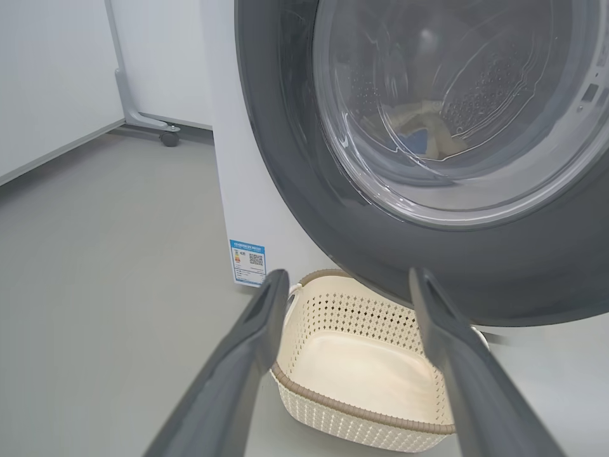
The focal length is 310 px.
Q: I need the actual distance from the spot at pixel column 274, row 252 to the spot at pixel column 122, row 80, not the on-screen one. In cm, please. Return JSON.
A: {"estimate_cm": 84.3}
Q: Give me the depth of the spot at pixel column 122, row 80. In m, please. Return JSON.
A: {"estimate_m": 1.004}
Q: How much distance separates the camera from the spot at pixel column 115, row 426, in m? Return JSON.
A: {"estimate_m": 0.429}
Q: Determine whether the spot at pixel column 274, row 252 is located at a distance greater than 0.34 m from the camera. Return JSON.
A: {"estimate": true}
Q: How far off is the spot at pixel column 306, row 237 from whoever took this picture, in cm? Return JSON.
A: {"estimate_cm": 49.7}
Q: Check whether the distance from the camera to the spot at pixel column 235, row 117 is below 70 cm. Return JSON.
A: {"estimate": true}
